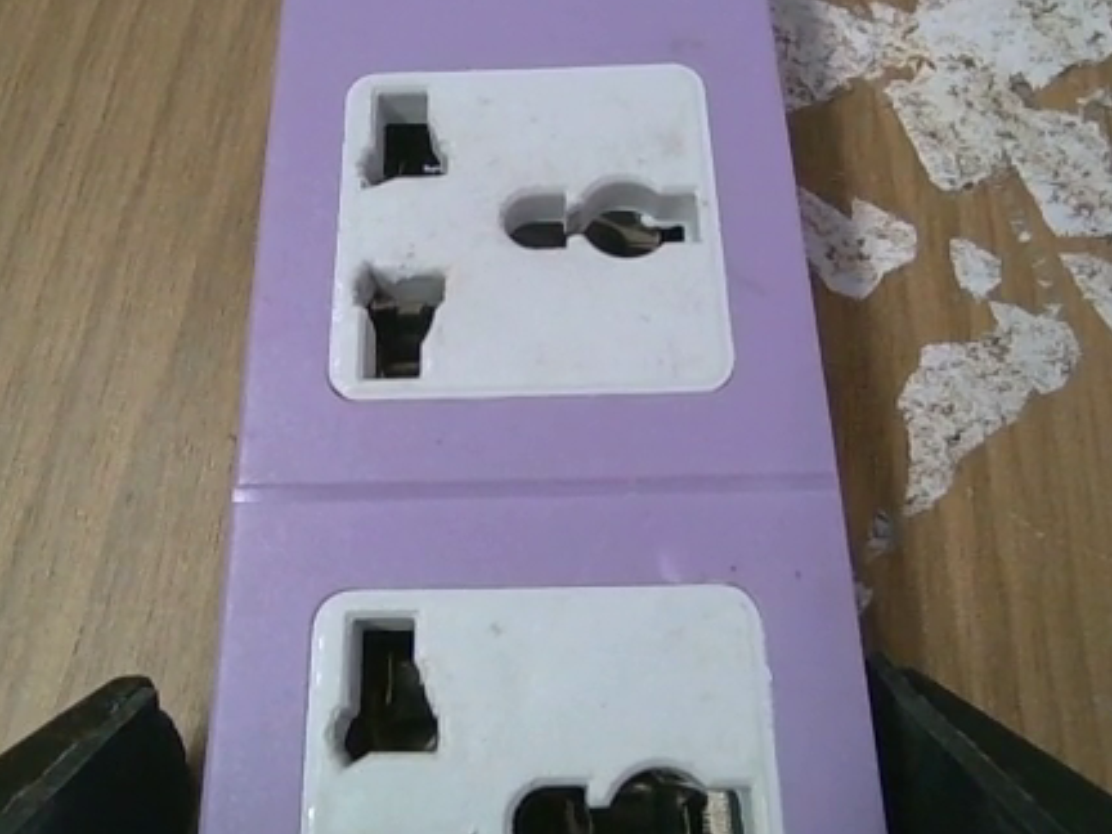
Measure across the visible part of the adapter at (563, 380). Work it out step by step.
True size ≈ 4.8 cm
Edges: (245, 380), (822, 380)
Apparent size = 822 − 245 = 577 px
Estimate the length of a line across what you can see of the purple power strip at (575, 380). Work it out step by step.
True size ≈ 4.8 cm
Edges: (248, 380), (819, 380)
Apparent size = 819 − 248 = 571 px
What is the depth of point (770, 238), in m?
0.089
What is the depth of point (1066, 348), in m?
0.116
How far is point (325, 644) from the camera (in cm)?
7.6
